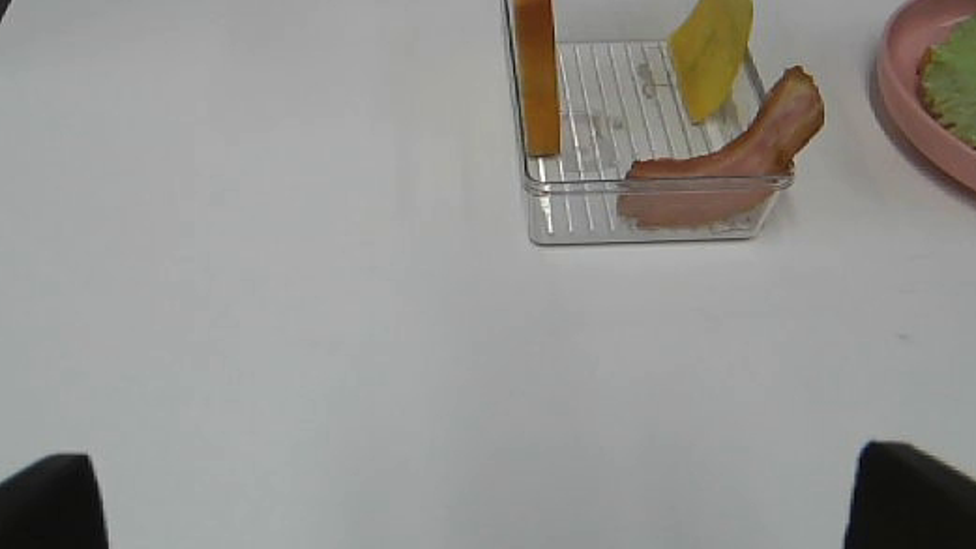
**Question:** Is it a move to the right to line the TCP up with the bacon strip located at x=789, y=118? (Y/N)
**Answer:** Y.

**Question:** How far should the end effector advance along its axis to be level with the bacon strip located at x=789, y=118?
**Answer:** 13.5 inches forward.

